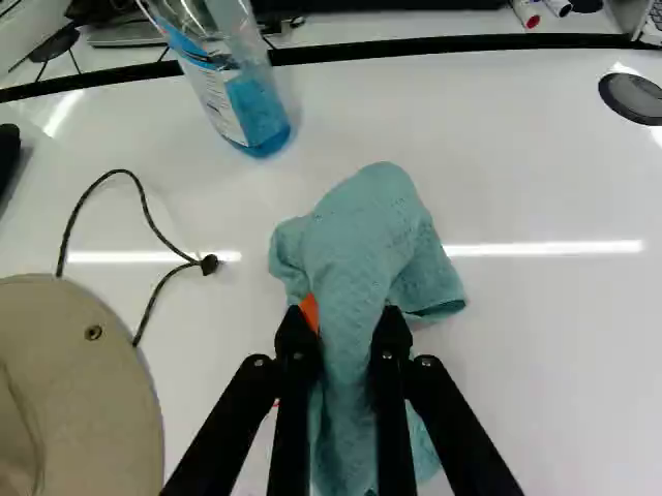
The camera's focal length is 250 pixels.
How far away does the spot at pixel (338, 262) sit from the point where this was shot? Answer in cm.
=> 11.9cm
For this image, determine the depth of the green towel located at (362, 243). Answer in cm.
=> 12.4cm
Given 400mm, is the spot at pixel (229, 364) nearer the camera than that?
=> yes
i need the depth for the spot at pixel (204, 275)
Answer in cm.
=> 21.6cm
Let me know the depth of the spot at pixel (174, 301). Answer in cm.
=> 21.7cm
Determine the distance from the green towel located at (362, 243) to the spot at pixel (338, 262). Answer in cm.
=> 1.6cm
